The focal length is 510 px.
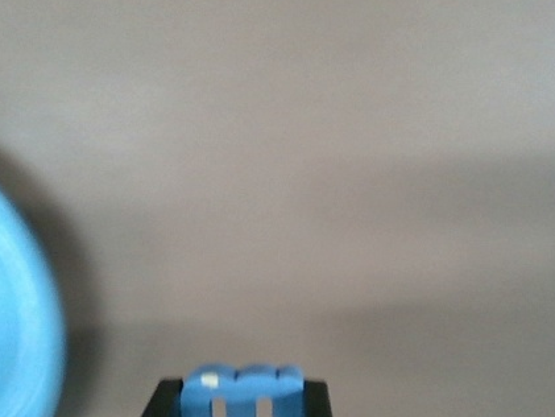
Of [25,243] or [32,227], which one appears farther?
[32,227]

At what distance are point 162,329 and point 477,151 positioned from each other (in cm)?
17.1

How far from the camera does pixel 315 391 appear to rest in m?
0.147

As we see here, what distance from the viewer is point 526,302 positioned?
238 mm

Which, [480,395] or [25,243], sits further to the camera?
[480,395]

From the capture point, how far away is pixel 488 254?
23.7cm

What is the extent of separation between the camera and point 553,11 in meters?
0.224

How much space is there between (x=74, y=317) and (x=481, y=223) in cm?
20.2

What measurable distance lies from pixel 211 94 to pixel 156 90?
0.026 metres

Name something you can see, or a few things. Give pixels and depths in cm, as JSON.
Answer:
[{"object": "blue letter", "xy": [241, 399], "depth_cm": 14.6}]

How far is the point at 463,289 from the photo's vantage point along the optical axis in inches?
9.42

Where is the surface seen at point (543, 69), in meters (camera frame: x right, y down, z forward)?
(0.117, -0.061, 0.227)

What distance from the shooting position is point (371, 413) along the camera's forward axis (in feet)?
0.814

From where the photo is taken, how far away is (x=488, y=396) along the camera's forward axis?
24.4cm

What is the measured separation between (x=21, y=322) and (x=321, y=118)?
6.91 inches

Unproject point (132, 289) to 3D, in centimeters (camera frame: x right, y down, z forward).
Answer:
(-7.1, 4.0, 24.8)

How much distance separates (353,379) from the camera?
247 mm
